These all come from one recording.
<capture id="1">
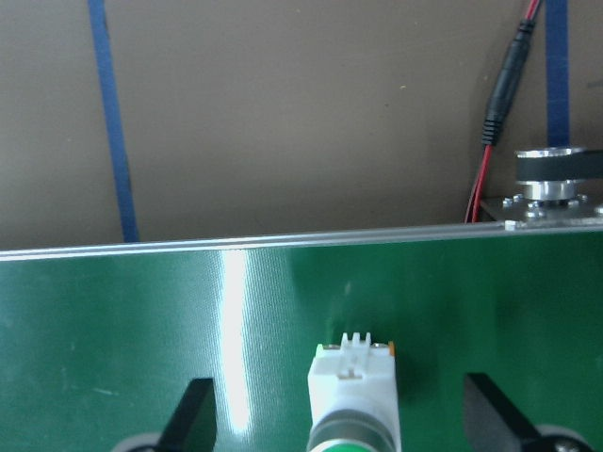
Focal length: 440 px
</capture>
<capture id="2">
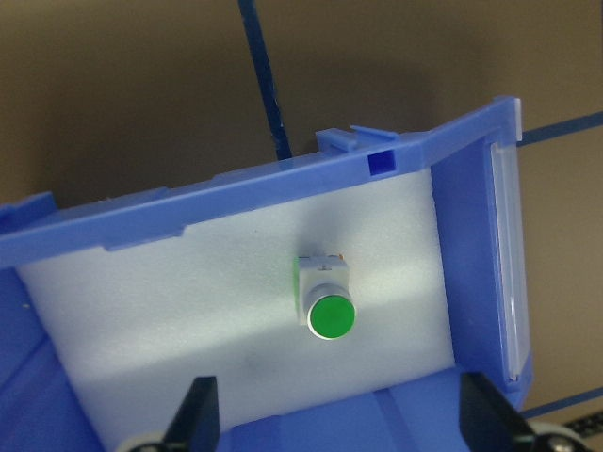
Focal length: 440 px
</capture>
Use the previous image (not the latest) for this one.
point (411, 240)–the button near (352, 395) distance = 6.2 cm.
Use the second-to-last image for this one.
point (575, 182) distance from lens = 17.3 cm.
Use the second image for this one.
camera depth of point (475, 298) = 29.9 cm.
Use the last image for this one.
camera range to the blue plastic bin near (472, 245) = 28.4 cm.
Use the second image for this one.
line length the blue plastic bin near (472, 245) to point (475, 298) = 4.1 cm.
